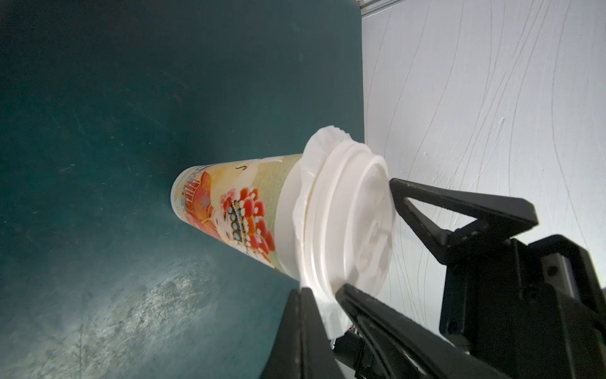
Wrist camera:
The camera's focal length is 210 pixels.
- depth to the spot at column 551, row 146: 44.1 centimeters.
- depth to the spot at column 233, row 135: 26.0 centimeters.
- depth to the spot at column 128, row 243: 18.3 centimeters.
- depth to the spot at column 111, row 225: 17.3 centimeters.
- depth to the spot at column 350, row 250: 9.9 centimeters.
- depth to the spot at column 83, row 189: 15.9 centimeters.
